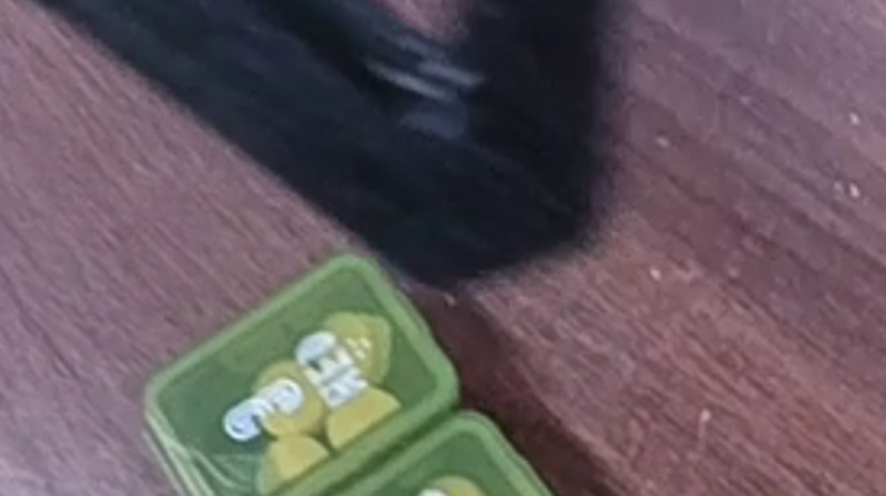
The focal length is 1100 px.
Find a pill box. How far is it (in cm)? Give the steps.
Position in the image: (272, 417)
Endpoints: (172, 478), (421, 318)
Span in pixels = sqrt((421 - 172)^2 + (478 - 318)^2) = 296 px
Real span ≈ 4.1 cm
Depth = focal length * real span / span in pixels = 1100 * 4.1 / 296 = 15.2 cm
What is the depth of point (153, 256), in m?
0.185
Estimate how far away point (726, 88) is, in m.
0.193
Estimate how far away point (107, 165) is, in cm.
19.3
